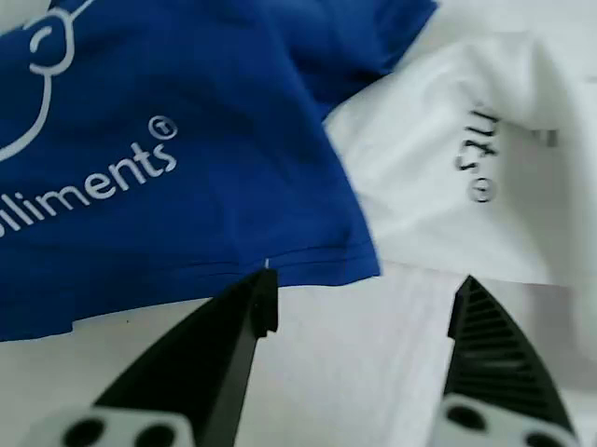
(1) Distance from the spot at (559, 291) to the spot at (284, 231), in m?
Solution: ~0.142m
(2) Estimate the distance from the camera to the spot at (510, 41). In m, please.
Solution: ~0.203m
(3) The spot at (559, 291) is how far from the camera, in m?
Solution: ~0.213m
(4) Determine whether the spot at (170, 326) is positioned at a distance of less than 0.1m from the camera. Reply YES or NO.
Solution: NO
